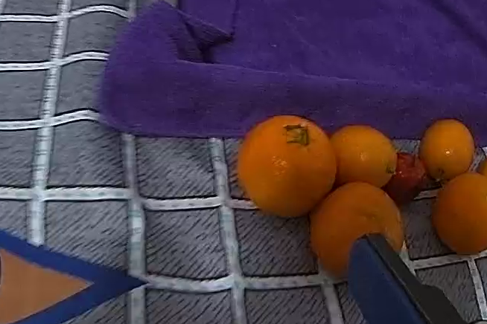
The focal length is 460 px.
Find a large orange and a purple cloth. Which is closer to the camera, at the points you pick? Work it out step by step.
Large orange: at (284, 160), depth: about 17.8 cm
Purple cloth: at (330, 12), depth: about 28.2 cm
Compare the depths: 17.8 < 28.2
Answer: large orange
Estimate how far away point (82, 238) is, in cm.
17.5
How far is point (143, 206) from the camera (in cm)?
18.9
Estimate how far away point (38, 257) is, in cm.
16.8
